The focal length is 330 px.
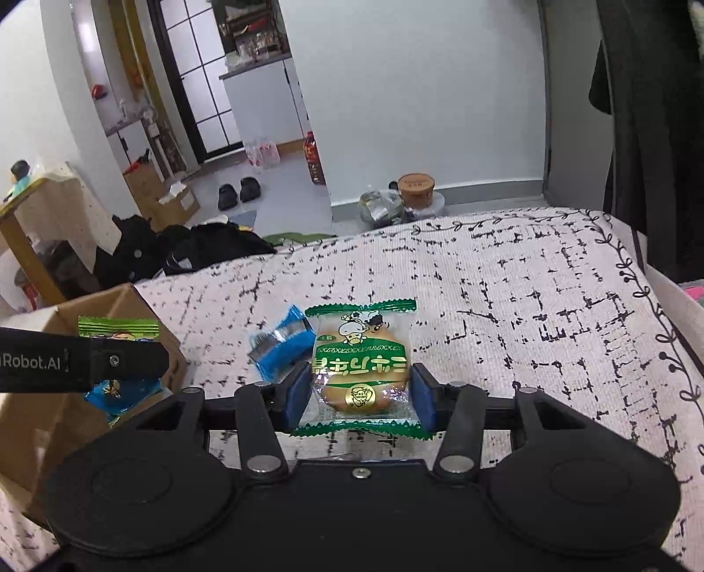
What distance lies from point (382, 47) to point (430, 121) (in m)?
0.340

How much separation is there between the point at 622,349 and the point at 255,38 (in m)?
2.823

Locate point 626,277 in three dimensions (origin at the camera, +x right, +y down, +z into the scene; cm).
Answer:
(20.6, -0.9, 19.4)

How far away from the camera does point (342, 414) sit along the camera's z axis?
12.5 cm

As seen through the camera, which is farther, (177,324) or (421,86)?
(421,86)

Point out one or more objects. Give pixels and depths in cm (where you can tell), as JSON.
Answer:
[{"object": "box", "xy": [44, 409]}, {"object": "round cake", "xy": [361, 370], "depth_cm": 13.5}]

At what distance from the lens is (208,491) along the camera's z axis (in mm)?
44

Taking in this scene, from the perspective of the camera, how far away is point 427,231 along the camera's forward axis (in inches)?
13.09

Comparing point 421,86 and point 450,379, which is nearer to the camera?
point 450,379

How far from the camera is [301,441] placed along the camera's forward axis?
0.196 m

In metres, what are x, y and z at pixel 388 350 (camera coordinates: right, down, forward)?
(0.011, 0.027, 0.142)

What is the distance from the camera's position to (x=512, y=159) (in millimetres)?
1163

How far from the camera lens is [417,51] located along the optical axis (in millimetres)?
919

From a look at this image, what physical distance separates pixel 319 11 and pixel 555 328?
1.202 m

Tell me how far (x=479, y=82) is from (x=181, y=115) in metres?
2.738

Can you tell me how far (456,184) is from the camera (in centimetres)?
126.2

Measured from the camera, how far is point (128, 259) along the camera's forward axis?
116.9cm

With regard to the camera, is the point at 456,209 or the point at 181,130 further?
the point at 181,130
